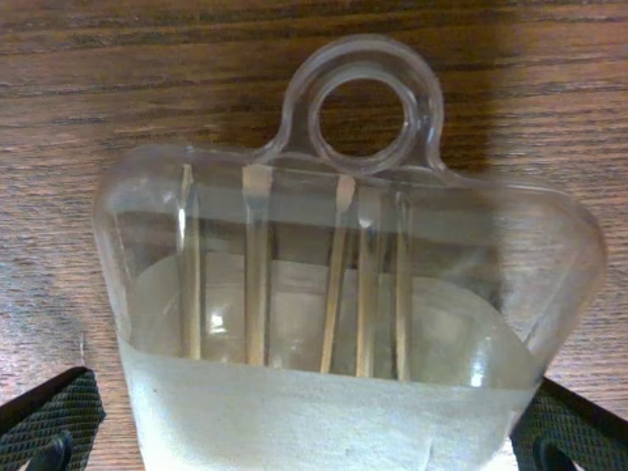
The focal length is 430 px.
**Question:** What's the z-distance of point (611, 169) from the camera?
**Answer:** roughly 8.6cm

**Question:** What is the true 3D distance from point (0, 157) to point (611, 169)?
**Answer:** roughly 12.0cm

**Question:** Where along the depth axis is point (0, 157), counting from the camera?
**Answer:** roughly 7.9cm

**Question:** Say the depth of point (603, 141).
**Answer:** roughly 8.3cm

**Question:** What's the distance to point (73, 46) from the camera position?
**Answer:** roughly 7.1cm

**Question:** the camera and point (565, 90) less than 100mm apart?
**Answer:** yes

